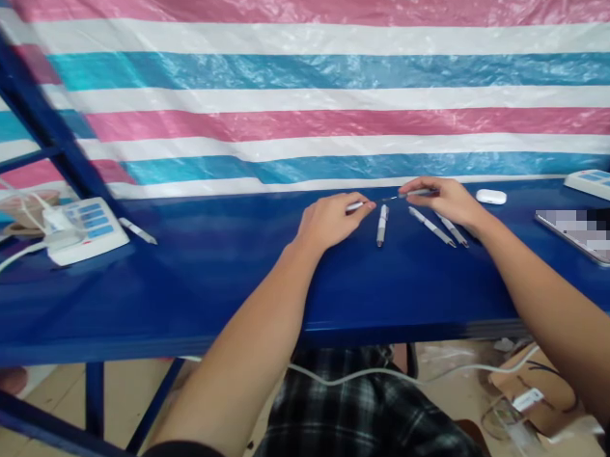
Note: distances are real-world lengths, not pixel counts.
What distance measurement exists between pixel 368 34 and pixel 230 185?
488 mm

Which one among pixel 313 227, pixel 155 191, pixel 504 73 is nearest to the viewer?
pixel 313 227

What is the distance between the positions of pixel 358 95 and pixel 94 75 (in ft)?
1.553

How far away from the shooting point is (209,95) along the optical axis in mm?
528

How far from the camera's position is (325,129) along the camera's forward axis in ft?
1.947

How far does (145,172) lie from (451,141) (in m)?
0.673

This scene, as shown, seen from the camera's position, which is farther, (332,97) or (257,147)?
(257,147)

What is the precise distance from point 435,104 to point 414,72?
9.3 cm

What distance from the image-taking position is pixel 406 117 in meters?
0.554

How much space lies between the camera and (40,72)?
0.507m

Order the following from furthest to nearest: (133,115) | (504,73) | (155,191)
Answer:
(155,191) → (133,115) → (504,73)

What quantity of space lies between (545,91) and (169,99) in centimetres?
72.3

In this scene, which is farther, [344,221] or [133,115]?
[133,115]

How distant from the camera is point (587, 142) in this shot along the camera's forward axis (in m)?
0.538

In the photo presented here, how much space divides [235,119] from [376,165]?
314 mm

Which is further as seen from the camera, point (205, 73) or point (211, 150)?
point (211, 150)

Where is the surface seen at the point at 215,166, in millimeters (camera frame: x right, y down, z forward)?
(-198, -189, 698)

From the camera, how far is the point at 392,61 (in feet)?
1.569

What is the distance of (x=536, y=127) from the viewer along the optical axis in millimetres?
546

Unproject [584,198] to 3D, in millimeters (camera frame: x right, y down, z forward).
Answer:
(601, -81, 569)

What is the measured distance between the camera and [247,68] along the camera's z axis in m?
0.504

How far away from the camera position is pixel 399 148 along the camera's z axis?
0.615m

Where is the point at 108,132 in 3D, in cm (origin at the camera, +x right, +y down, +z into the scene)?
(-38.4, -25.4, 62.6)
